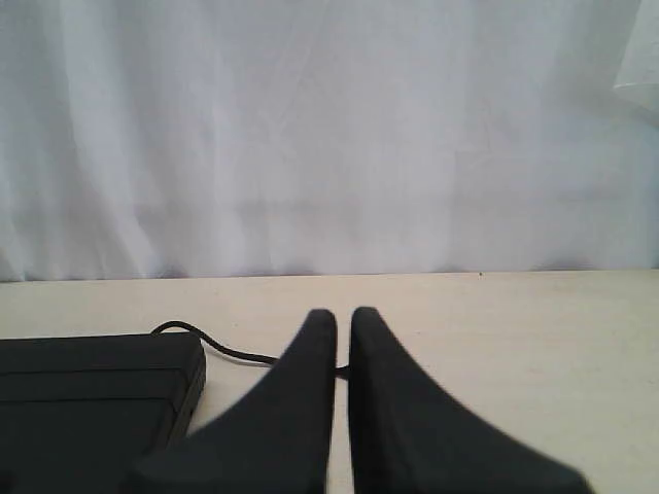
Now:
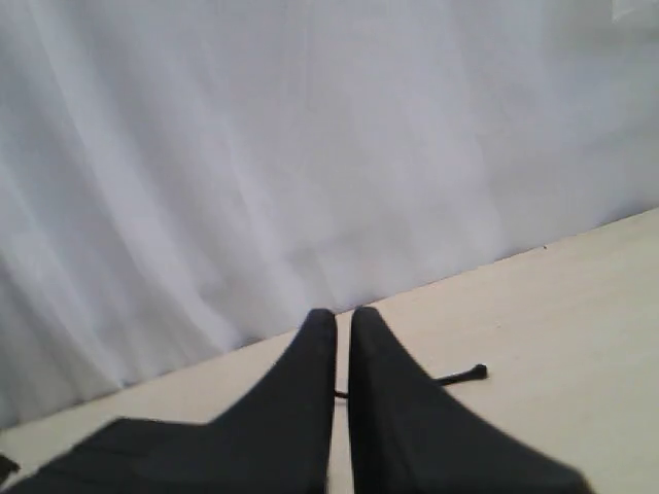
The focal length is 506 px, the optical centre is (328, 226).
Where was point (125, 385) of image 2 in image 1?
[27, 278]
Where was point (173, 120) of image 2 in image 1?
[167, 27]
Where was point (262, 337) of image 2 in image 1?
[185, 272]
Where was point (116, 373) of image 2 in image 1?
[22, 264]
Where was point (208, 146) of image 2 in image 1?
[195, 67]
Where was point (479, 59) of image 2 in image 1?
[485, 79]
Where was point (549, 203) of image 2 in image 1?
[498, 235]
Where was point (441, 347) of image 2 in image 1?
hidden
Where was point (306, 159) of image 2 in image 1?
[290, 115]
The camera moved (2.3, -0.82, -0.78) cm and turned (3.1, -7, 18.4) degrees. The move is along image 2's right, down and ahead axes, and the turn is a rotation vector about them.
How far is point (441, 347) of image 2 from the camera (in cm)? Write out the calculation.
In image 1: hidden, so can't triangulate
Depth by eye ≈ 57.5 cm
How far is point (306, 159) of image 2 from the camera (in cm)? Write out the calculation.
In image 1: (290, 115)
Lens distortion: small
Corrected for the turn = (290, 115) rotated by (-3.1, 7, -18.4) degrees = (323, 151)
Parallax in x = 323 - 306 = 17 px
Pixels from centre = 323 - 328 = -5 px
Depth = (focal length × move right - pixels from centre × move ahead) / parallax = (506 × 2.3 - (-5) × (-0.78)) / 17 = (1163.8 - 3.9) / 17 = 1159.9 / 17 = 68.2 cm
